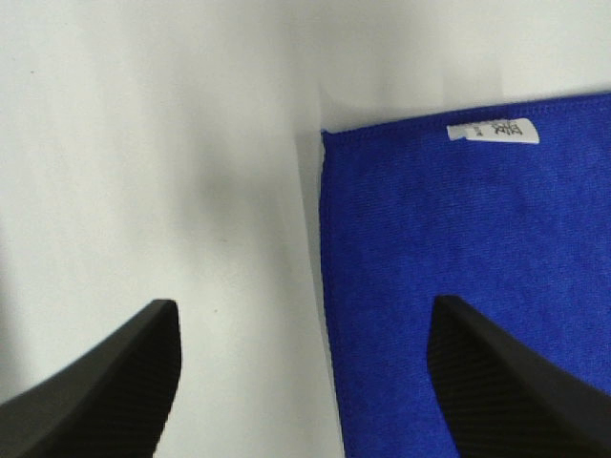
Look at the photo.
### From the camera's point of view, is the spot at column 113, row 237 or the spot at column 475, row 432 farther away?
the spot at column 113, row 237

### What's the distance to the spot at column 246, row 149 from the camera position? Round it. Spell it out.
twenty centimetres

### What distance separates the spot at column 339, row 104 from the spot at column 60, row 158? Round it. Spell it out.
twelve centimetres

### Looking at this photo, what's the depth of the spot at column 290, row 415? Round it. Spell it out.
twenty-two centimetres

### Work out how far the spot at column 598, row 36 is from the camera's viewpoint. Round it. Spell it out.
twenty centimetres

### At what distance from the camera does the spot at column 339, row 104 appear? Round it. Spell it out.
twenty centimetres

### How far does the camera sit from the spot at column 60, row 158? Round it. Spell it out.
twenty centimetres

